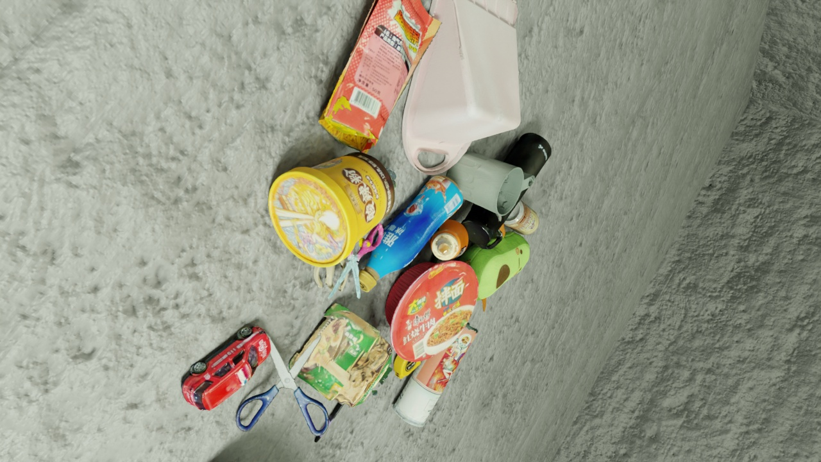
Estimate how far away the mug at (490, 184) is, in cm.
99.6
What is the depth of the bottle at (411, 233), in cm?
89.5
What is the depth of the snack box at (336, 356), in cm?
87.5
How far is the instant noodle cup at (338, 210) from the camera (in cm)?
70.5
